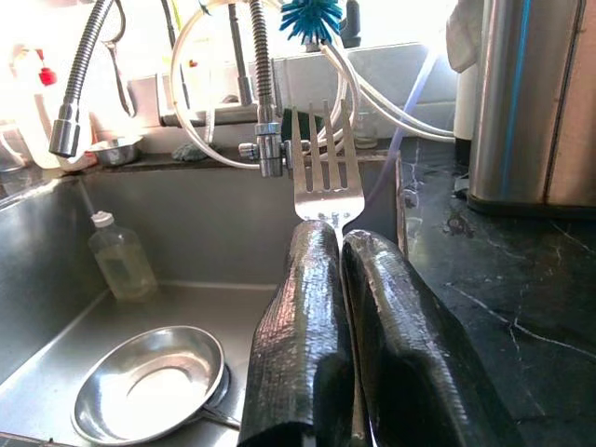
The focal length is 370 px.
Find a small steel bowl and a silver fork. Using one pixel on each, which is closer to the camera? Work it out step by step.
Small steel bowl: pixel (121, 151), depth ≈ 58.8 cm
Silver fork: pixel (336, 205), depth ≈ 12.5 cm
Compare the depths: 12.5 < 58.8
Answer: silver fork
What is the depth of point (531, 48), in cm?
23.3
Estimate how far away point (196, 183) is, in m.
0.57
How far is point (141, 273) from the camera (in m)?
0.62
